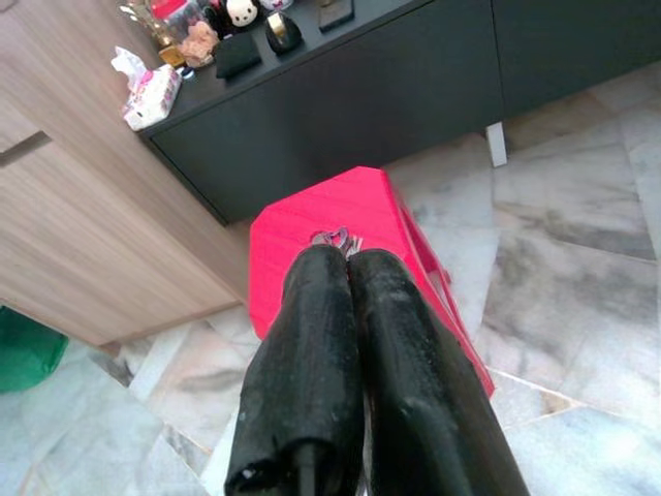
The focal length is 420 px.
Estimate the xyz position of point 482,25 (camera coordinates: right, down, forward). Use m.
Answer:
(0.294, -0.409, 0.802)

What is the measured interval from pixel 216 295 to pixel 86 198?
413 mm

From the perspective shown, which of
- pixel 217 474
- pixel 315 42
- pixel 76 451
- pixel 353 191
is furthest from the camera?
pixel 76 451

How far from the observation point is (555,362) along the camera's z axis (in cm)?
81.4

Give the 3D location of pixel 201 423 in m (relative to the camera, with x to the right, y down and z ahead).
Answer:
(-0.330, 0.476, 1.077)

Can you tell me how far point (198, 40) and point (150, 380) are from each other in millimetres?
950

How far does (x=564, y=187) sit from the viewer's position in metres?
1.04

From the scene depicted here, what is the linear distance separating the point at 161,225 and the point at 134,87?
30.6 centimetres

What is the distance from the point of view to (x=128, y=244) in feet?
3.16

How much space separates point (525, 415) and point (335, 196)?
54.1cm

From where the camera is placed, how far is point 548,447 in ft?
2.40

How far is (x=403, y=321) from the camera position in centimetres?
6.5

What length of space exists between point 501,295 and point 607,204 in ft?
1.08

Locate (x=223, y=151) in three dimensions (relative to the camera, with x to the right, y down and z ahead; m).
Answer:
(-0.248, -0.205, 0.980)

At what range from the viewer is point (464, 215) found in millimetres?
1116

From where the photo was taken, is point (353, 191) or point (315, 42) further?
point (315, 42)

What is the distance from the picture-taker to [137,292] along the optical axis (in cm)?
111.0

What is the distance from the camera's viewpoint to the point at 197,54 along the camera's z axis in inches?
39.39

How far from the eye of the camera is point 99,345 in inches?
51.66

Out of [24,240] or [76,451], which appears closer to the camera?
[24,240]

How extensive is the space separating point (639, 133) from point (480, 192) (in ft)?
1.30

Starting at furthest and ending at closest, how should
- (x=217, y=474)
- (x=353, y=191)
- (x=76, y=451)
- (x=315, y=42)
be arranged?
1. (x=76, y=451)
2. (x=217, y=474)
3. (x=315, y=42)
4. (x=353, y=191)

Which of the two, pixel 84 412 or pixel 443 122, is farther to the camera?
pixel 84 412
